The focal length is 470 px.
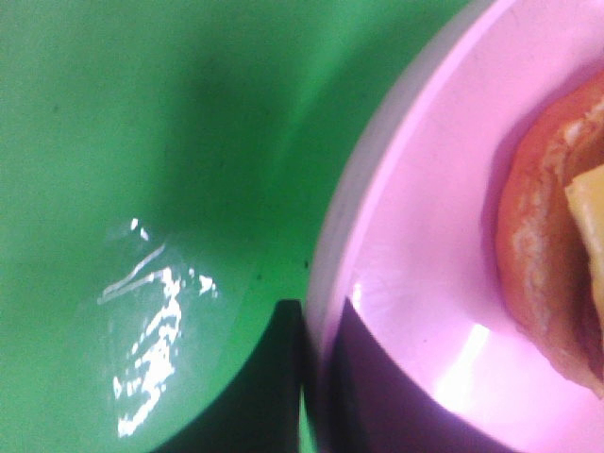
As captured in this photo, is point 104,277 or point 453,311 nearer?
point 453,311

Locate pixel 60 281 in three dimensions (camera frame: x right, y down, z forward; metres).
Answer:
(-0.082, 0.025, 0.162)

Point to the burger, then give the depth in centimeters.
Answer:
(543, 256), 12.9 centimeters

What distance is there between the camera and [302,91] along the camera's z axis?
0.184m

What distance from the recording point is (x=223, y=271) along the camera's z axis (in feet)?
0.615

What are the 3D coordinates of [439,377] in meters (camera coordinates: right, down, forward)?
(0.040, 0.048, 0.137)

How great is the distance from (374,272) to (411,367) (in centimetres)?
3.2

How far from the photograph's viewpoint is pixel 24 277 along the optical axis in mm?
156

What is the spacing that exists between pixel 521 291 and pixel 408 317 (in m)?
0.033

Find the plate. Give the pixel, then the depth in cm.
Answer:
(415,284), 13.0 cm

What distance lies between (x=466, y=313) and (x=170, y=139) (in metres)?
0.113

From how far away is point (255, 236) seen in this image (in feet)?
0.624

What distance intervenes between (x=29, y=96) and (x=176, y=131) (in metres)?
0.045

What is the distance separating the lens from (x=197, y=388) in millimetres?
196

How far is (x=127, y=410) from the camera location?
18.4cm

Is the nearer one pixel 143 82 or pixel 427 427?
pixel 427 427

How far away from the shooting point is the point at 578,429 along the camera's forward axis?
15.7 centimetres

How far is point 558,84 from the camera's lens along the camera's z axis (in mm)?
131

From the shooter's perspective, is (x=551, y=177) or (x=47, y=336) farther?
(x=47, y=336)
